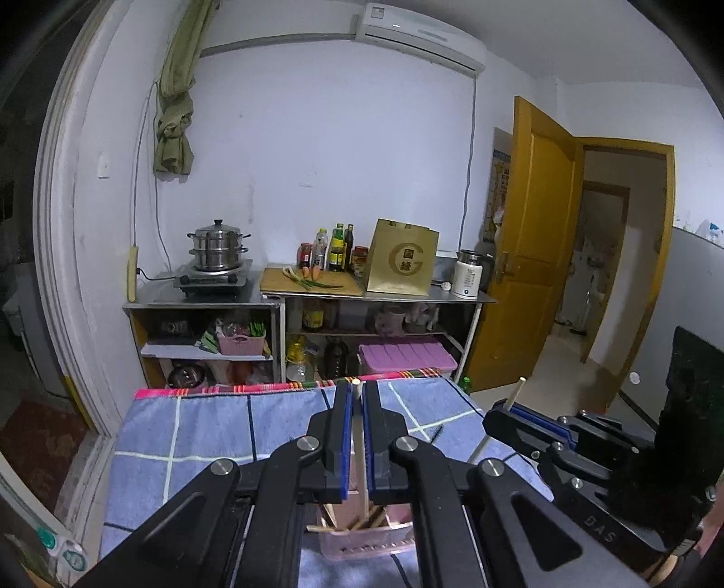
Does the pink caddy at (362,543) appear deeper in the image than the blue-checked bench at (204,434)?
no
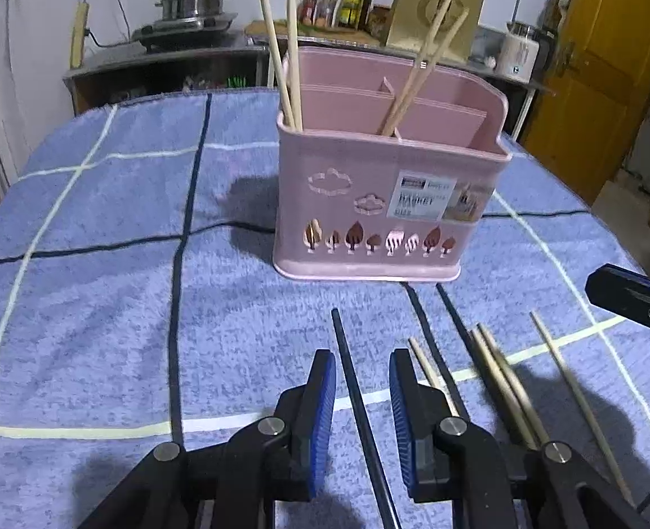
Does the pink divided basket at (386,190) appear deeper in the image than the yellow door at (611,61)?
no
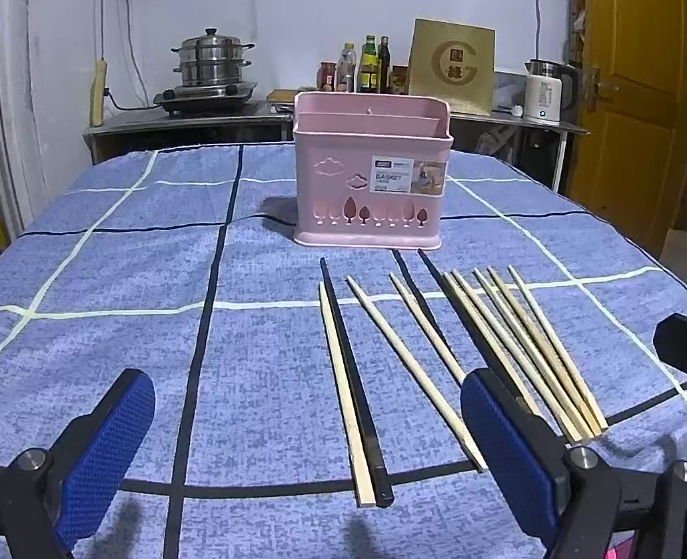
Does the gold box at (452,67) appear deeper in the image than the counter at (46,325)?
yes
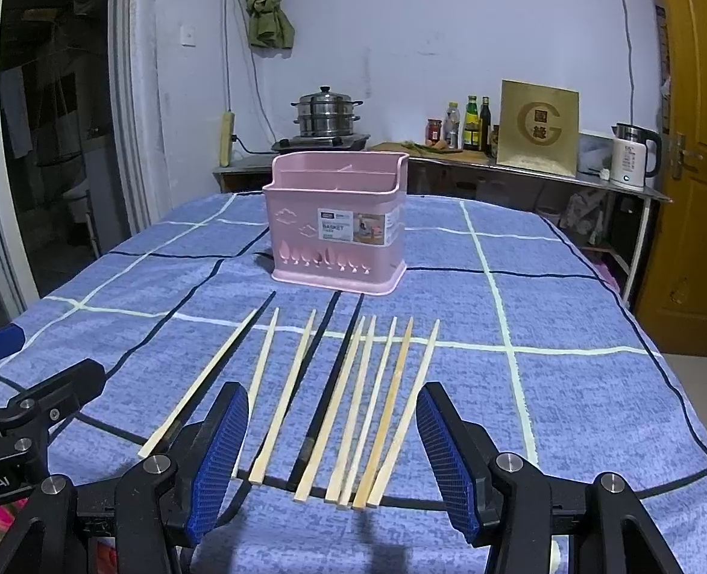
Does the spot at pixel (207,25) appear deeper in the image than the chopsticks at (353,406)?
yes
